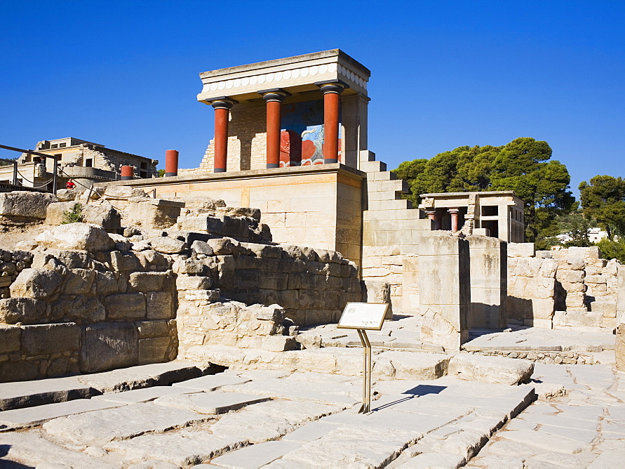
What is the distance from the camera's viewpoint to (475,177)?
149 feet

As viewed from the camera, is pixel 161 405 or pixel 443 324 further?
pixel 443 324

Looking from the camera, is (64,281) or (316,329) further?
(316,329)

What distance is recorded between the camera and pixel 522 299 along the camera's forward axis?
12.6m

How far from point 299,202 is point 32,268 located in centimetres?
905

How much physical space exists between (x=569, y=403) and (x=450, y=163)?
42.3 metres

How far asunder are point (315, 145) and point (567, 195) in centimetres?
2997

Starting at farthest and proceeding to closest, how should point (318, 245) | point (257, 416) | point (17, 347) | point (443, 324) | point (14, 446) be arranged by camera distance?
point (318, 245)
point (443, 324)
point (17, 347)
point (257, 416)
point (14, 446)

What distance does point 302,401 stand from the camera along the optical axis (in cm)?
512

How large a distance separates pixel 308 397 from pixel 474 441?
1686 mm

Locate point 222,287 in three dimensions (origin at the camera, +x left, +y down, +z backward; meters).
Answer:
(1.30, 0.77, -8.49)

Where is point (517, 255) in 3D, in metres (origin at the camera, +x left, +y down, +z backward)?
(-5.14, 0.54, -14.83)

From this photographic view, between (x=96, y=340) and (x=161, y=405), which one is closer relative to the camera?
(x=161, y=405)

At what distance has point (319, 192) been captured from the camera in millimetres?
14496

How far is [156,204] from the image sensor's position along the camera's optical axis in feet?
34.1

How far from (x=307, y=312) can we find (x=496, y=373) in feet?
15.5

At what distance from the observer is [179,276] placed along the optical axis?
7.70 meters

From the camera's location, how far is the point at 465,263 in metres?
9.10

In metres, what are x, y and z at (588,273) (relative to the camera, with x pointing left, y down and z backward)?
(-8.07, 1.14, -17.28)

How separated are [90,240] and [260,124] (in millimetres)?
12194

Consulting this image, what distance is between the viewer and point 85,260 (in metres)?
6.62

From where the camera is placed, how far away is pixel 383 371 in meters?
6.32

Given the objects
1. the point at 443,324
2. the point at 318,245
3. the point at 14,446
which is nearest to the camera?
the point at 14,446
